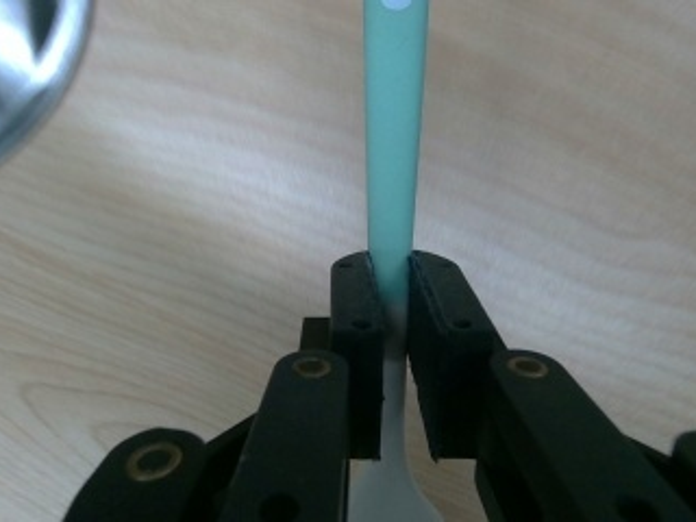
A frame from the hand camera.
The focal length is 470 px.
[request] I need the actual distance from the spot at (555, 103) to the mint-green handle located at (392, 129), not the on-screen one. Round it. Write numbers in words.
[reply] ten centimetres
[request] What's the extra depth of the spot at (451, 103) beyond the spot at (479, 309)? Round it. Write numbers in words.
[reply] eight centimetres
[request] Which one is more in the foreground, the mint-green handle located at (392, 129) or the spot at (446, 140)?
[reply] the mint-green handle located at (392, 129)
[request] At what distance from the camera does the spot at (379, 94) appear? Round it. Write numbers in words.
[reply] eight centimetres
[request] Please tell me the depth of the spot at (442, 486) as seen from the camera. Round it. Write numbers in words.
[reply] fourteen centimetres
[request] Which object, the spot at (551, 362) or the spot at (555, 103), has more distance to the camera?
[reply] the spot at (555, 103)
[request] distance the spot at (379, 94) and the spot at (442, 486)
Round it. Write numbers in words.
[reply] twelve centimetres
